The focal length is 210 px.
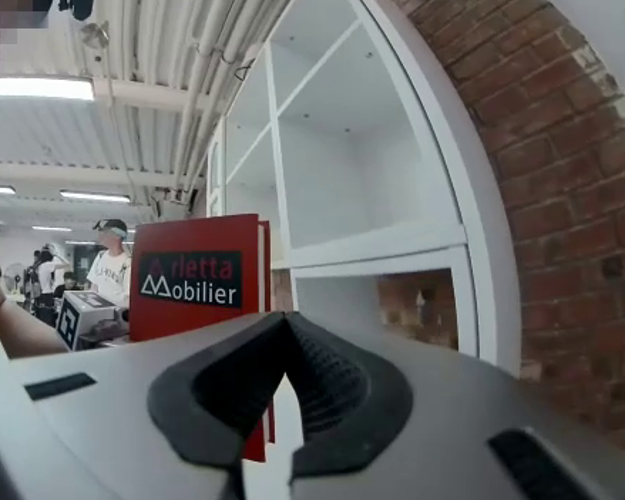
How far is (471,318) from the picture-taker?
165mm

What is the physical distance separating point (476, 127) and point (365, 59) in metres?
0.277

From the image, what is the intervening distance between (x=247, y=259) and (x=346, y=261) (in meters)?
0.127

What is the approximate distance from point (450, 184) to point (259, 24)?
4.520 feet

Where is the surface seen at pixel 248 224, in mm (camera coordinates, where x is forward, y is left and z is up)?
(208, 64, 25)

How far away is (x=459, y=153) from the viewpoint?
0.520 feet

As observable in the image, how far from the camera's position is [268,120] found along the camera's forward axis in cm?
78.7

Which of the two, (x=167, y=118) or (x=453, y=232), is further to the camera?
(x=167, y=118)

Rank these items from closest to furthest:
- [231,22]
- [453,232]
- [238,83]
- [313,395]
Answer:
[313,395], [453,232], [231,22], [238,83]

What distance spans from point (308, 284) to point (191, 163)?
2426 mm

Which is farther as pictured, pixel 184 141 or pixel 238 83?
pixel 184 141

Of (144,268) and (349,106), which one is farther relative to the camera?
(349,106)

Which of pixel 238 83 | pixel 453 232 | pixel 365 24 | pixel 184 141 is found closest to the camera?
pixel 453 232

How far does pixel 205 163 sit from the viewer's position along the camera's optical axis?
228.8 centimetres

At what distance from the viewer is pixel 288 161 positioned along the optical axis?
396mm

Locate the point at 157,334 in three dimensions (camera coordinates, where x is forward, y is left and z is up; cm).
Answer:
(20.1, 16.6, -10.0)

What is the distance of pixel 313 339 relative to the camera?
0.087 metres

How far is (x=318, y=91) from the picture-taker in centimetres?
33.7

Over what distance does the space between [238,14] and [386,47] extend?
1442mm

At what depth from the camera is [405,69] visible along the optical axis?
0.180m

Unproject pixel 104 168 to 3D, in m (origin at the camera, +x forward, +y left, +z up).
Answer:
(2.353, 3.319, 1.174)

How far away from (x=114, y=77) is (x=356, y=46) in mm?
2276

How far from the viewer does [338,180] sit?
1.522ft
